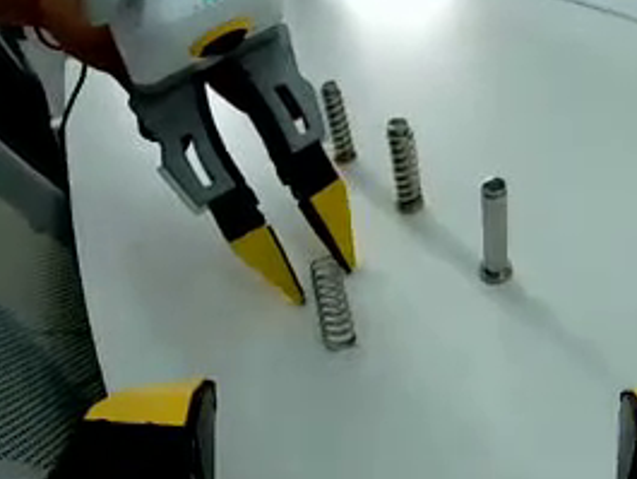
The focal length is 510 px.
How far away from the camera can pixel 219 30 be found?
187 mm

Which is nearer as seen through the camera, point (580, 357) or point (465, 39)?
point (580, 357)

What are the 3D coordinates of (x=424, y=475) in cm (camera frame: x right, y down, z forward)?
(3.8, 9.7, 18.8)

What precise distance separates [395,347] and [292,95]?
135 millimetres

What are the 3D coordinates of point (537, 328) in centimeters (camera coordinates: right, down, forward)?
(10.0, 4.5, 22.2)

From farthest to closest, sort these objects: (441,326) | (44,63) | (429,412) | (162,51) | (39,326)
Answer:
(44,63) > (39,326) > (441,326) > (429,412) > (162,51)

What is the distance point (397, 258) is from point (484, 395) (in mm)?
96

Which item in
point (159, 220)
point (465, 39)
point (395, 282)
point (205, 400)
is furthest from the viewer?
point (465, 39)

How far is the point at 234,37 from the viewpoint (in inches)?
7.79

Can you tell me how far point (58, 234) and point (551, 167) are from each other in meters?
0.385

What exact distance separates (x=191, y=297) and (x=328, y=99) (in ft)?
0.491

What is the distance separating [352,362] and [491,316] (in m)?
0.070

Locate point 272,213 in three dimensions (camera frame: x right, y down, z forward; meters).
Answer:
(-0.030, -0.017, 0.332)

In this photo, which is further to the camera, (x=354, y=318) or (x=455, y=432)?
(x=354, y=318)

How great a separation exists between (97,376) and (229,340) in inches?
4.31

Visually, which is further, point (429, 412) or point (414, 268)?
point (414, 268)

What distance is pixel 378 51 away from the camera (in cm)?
48.0

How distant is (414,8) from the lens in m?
0.554

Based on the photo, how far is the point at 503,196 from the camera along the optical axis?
0.212 meters

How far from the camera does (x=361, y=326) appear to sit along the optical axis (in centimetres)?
25.1

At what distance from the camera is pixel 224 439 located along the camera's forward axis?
0.221 m

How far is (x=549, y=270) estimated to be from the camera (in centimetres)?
24.3

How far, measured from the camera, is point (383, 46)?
48.9 cm
